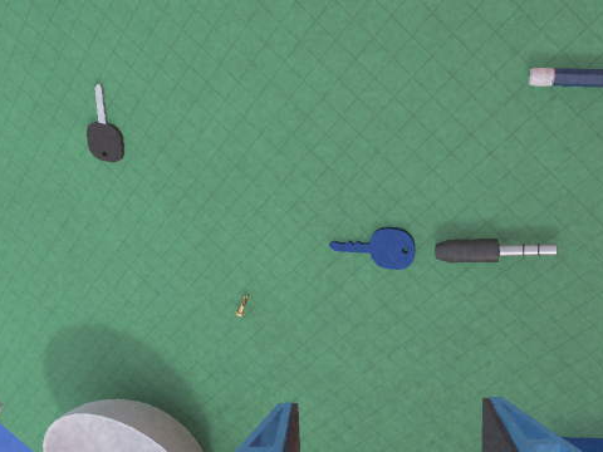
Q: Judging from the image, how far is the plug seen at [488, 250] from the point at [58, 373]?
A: Somewhere around 387 millimetres.
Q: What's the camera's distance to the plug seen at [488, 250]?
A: I'd estimate 280 millimetres.
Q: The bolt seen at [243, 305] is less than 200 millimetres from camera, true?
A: no
